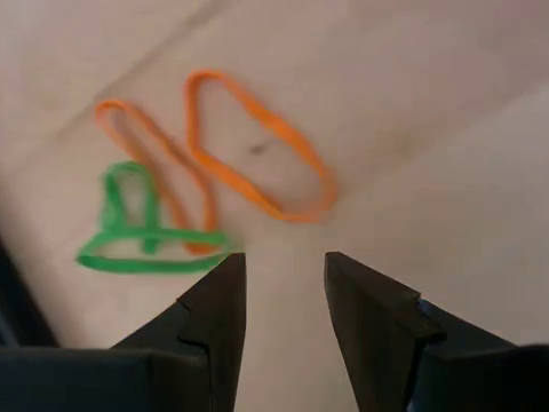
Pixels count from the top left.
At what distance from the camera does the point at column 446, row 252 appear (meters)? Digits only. 0.137
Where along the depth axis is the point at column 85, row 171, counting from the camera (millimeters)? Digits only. 168
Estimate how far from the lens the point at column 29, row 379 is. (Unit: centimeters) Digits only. 3.4
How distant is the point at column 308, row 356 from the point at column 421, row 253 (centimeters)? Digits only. 6.2
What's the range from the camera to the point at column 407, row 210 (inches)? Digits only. 5.4
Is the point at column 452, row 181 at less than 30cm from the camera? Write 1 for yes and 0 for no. 1
